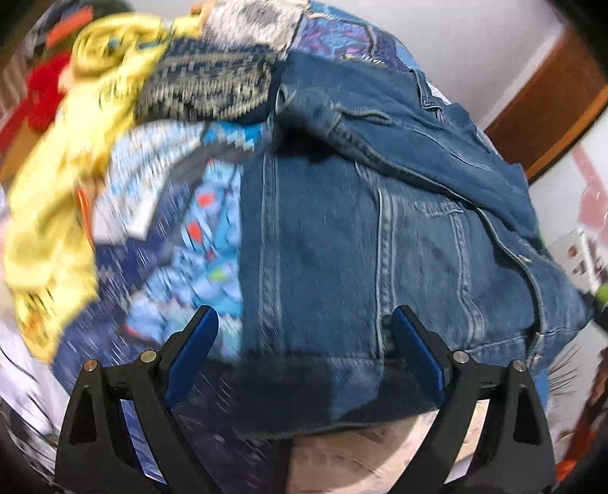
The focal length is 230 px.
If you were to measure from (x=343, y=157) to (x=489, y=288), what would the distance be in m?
0.158

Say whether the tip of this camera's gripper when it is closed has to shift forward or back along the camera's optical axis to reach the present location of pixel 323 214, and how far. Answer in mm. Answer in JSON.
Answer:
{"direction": "forward", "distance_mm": 24}

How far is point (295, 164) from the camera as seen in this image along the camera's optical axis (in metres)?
0.183

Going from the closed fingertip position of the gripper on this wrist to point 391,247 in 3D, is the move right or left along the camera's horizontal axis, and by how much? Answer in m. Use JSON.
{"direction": "right", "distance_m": 0.056}

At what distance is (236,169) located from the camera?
215 millimetres

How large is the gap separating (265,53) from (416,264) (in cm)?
44.5

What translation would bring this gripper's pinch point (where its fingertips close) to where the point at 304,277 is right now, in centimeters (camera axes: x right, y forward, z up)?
(0.0, 0.9, 1.6)

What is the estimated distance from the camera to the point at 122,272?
6.00 inches

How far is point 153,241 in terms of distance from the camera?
170mm

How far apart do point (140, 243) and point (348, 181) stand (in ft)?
0.599

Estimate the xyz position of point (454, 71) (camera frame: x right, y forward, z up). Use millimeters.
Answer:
(1165, 1139, 1351)

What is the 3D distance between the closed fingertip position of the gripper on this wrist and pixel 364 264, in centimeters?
4.4

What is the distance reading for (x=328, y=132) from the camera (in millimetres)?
182

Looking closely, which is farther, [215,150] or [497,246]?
[215,150]

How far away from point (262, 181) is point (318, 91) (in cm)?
14.4

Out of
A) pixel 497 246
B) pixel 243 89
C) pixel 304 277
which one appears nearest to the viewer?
pixel 304 277

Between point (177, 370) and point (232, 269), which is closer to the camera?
point (177, 370)

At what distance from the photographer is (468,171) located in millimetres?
244

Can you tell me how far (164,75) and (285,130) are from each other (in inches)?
8.30

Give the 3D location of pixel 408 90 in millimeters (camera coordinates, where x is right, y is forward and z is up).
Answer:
(177, 305, 265)

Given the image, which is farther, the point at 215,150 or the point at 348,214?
the point at 215,150

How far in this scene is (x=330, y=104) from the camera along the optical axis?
191mm

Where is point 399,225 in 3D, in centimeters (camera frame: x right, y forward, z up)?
(6.5, 14.9, 1.4)

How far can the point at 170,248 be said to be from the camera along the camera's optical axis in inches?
6.76

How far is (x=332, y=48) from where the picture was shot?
0.386 m

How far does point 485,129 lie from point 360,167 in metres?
2.443

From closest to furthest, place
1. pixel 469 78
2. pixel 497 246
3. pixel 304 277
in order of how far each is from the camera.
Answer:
1. pixel 304 277
2. pixel 497 246
3. pixel 469 78
